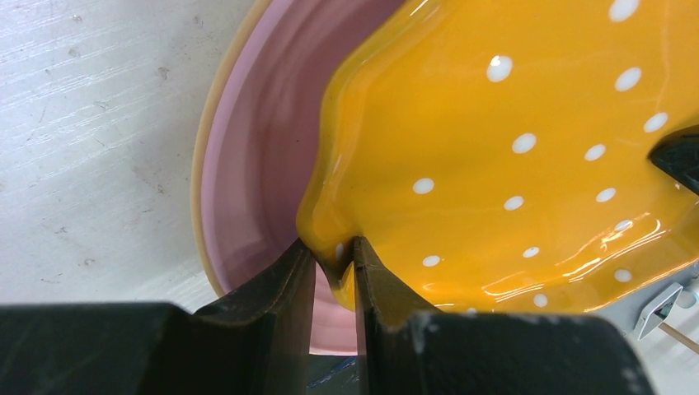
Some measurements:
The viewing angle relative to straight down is 43°.
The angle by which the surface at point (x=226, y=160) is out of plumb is 82°.
